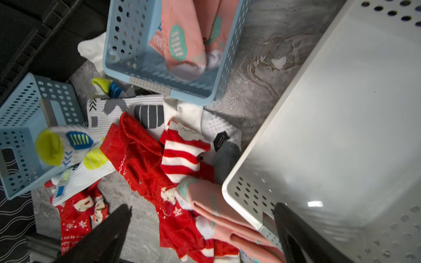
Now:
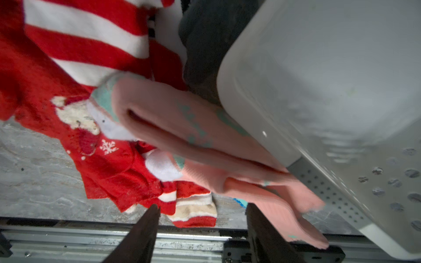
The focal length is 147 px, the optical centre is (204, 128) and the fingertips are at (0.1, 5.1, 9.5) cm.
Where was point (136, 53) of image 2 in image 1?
[195, 169]
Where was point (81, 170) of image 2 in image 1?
[162, 224]
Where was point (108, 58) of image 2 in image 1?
[184, 171]
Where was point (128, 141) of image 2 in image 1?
[188, 210]
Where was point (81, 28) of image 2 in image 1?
[176, 162]
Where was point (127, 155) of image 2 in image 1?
[186, 217]
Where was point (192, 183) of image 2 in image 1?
[224, 244]
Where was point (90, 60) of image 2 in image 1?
[177, 172]
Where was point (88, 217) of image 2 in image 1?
out of view
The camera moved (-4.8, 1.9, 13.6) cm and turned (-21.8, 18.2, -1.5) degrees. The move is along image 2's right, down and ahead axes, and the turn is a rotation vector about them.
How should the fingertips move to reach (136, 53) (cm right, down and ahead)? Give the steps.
Same point in image 1: (195, 169)
Lens distortion: small, but non-square pixels can throw off triangulation
Estimated depth ≈ 10.7 cm
Right of the camera ≈ -4.9 cm
Down from the camera ≈ -5.1 cm
From the fingertips = (right, down, depth) - fingertips = (-4.9, -5.1, 10.7) - (0.1, 5.1, 9.5) = (-5.0, -10.2, 1.2) cm
If I closed now, would that point be between the fingertips? no
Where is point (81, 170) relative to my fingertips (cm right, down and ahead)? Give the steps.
Same point in image 1: (162, 224)
Lens distortion: small
With the camera's turn undone = (162, 224) rotated by (21.8, -18.2, 1.5) degrees = (114, 163)
Parallax in x = 114 - 81 = 33 px
Pixels from centre = 114 - 204 = -90 px
Depth = (focal length × move right - pixels from centre × move ahead) / parallax = (147 × (-4.8) - (-90) × 13.6) / 33 = (-705.6 - (-1224)) / 33 = 518.4 / 33 = 15.7 cm
Right of the camera ≈ -13.1 cm
Down from the camera ≈ 4.1 cm
From the fingertips = (right, down, depth) - fingertips = (-13.1, 4.1, 15.7) - (0.1, 5.1, 9.5) = (-13.2, -1.0, 6.2) cm
If I closed now, would that point be between the fingertips? no
